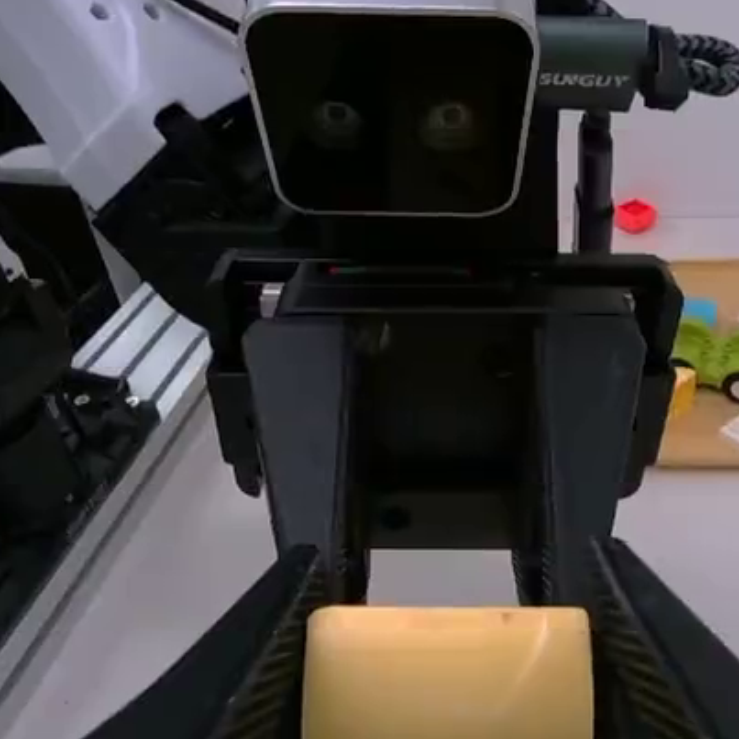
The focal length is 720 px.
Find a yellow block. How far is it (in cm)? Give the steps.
Position in the image: (398, 675)
Endpoints: (305, 677), (591, 677)
Span in the image = 591 − 305 = 286 px
Real span ≈ 3.1 cm
Distance from the camera = focal length × real span / span in the image = 720 × 3.1 / 286 = 7.8 cm
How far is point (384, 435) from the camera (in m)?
0.15
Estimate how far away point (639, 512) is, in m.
0.46
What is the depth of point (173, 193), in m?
0.23
